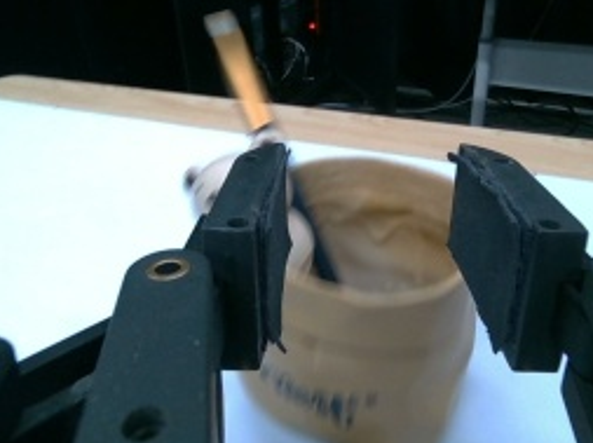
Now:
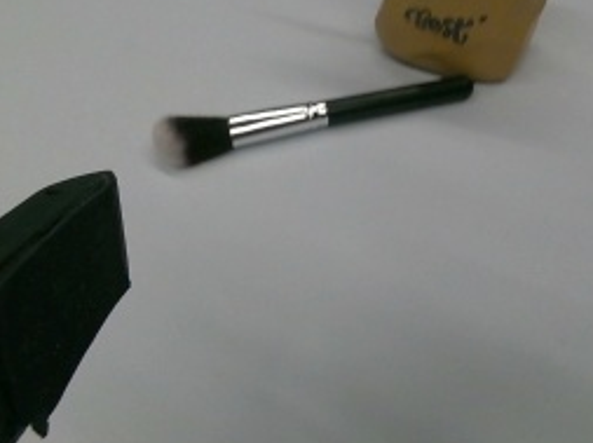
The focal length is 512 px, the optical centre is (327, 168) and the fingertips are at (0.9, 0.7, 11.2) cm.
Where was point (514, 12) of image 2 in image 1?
[417, 390]
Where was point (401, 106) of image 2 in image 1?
out of view
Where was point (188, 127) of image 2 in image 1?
out of view
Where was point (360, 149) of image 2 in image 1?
out of view
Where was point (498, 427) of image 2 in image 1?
out of view
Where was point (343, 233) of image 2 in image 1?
out of view
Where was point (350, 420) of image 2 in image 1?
out of view
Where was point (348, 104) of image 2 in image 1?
out of view
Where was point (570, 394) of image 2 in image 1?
out of view
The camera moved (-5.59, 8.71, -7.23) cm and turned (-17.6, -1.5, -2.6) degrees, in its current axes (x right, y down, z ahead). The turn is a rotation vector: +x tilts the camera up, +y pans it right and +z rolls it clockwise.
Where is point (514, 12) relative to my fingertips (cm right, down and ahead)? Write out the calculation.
Same point in image 1: (417, 390)
Lens distortion: small
With the camera's turn undone = (417, 390) rotated by (17.6, 1.5, 2.6) degrees = (417, 225)
Parallax in y = 225 − 12 = 213 px
Pixels from centre = 225 − 168 = 57 px
Depth = (focal length × move down − pixels from centre × move ahead) / parallax = (512 × 8.71 − 57 × (-7.23)) / 213 = (4459.52 − (-412.11)) / 213 = 4871.63 / 213 = 22.9 cm
Right of the camera = (x − centre x) × depth / focal length = (514 − 327) × 22.9 / 512 = 8.4 cm
Down from the camera = (y − centre y) × depth / focal length = (12 − 168) × 22.9 / 512 = -7.0 cm
From the fingertips = (right, down, depth) − fingertips = (8.4, -7.0, 22.9) − (0.9, 0.7, 11.2) = (7.5, -7.7, 11.7) cm
Would closing now pinch that exact spot? no
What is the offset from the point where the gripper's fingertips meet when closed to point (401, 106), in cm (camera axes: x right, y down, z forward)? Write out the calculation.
Same point in image 1: out of view, so can't triangulate
Depth by eye ≈ 24.3 cm
Right of the camera = (x − centre x) × depth / focal length = (401 − 327) × 24.3 / 512 = 3.5 cm
Down from the camera = (y − centre y) × depth / focal length = (106 − 168) × 24.3 / 512 = -2.9 cm
From the fingertips = (right, down, depth) − fingertips = (3.5, -2.9, 24.3) − (0.9, 0.7, 11.2) = (2.6, -3.6, 13.1) cm
Would closing now pinch that exact spot? no
